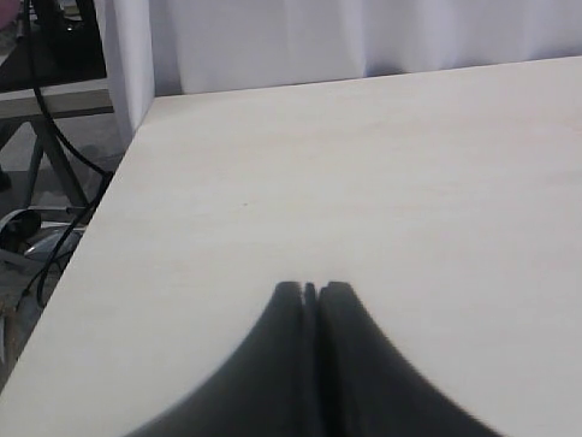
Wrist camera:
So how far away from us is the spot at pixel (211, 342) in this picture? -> 38.1 cm
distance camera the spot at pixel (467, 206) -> 45.1 cm
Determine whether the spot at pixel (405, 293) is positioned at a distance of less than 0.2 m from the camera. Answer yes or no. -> no
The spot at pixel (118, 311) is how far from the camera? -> 42.2 cm
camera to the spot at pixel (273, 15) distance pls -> 63.9 cm
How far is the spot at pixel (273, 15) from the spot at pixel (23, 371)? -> 42.9 cm
